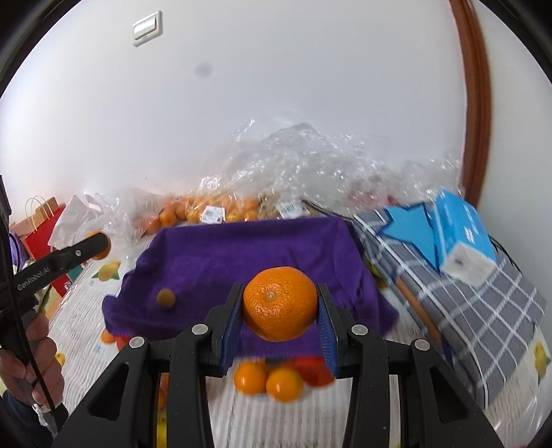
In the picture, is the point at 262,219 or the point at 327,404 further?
the point at 262,219

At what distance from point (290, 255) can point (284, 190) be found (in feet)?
0.484

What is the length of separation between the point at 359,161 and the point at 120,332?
514 mm

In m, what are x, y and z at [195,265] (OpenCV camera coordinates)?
(-0.131, 0.065, 0.325)

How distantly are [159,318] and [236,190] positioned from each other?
29.3 centimetres

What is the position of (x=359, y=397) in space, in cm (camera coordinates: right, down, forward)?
(2.3, 4.7, 4.1)

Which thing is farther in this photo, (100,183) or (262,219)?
(100,183)

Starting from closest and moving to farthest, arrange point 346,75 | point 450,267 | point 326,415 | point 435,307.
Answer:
point 326,415, point 435,307, point 450,267, point 346,75

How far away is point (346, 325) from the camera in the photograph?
0.249 feet

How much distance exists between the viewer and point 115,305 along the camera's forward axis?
8.32 inches

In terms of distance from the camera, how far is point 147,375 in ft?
0.161

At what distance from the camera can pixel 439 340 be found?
0.149 metres

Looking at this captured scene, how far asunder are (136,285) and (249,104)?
0.405 m

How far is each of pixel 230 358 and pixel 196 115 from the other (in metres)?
0.489

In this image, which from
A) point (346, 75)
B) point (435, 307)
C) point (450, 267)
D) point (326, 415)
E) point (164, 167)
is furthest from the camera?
point (164, 167)

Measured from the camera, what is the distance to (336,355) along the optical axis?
0.062 m

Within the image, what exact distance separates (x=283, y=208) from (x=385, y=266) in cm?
20.6

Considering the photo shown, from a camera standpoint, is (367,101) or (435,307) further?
(367,101)

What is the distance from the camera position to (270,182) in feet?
1.423

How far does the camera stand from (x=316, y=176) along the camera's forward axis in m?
0.423

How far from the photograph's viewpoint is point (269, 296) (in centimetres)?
9.6

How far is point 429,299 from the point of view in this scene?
0.572ft

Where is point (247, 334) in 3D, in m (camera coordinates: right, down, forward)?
(-0.027, 0.105, 0.183)
